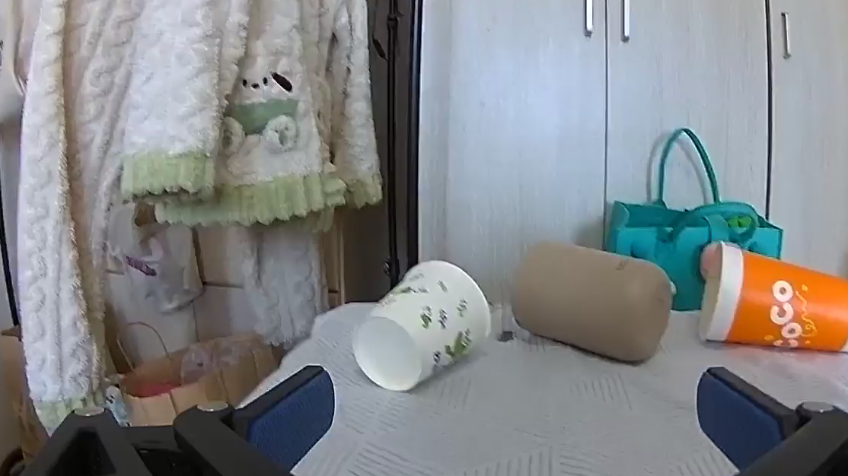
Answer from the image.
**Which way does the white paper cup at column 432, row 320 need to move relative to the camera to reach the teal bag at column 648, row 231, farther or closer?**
Farther

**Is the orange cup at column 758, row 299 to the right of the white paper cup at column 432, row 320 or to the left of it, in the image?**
Right

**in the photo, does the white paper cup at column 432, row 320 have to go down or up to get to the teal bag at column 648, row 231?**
Up

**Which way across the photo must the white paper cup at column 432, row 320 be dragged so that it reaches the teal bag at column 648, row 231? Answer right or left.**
Right

